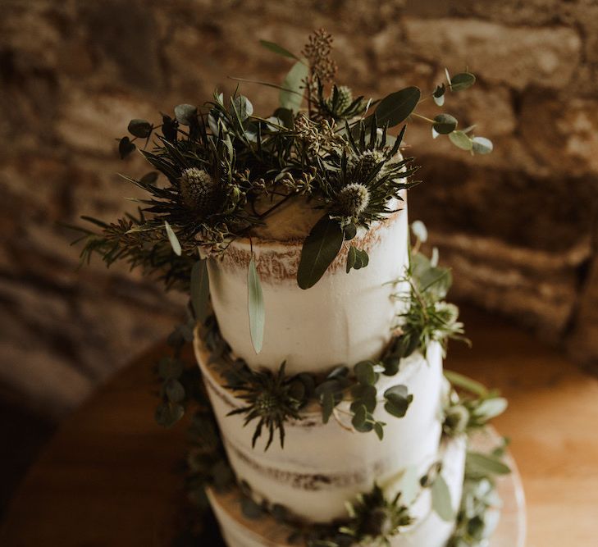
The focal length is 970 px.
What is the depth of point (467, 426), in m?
0.997
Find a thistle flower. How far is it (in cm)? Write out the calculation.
Position in the image: (267, 403)
Opposite edges: (262, 371), (280, 446)
Size in pixels = √((280 − 262)² + (446 − 371)²) = 77 px
True size ≈ 6.4 cm
Distance = focal length × true size ÷ size in pixels = 970 × 6.4 ÷ 77 = 80.6 cm
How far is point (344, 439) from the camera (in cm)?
83.7
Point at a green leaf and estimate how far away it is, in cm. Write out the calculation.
Position in the image: (255, 307)
Opposite edges: (252, 256), (258, 353)
Size in pixels = √((258 − 252)² + (353 − 256)²) = 97 px
True size ≈ 7.3 cm
Distance = focal length × true size ÷ size in pixels = 970 × 7.3 ÷ 97 = 73.0 cm
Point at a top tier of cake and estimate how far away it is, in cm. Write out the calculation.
Position in the image: (317, 308)
Opposite edges: (215, 310), (403, 274)
Size in pixels = √((403 − 215)² + (310 − 274)²) = 191 px
True size ≈ 15.5 cm
Distance = focal length × true size ÷ size in pixels = 970 × 15.5 ÷ 191 = 78.7 cm
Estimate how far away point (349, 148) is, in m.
0.709
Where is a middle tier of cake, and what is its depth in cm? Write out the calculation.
Position in the image: (333, 443)
Opposite edges: (230, 460), (439, 426)
Size in pixels = √((439 − 230)² + (460 − 426)²) = 212 px
True size ≈ 19.1 cm
Distance = focal length × true size ÷ size in pixels = 970 × 19.1 ÷ 212 = 87.4 cm
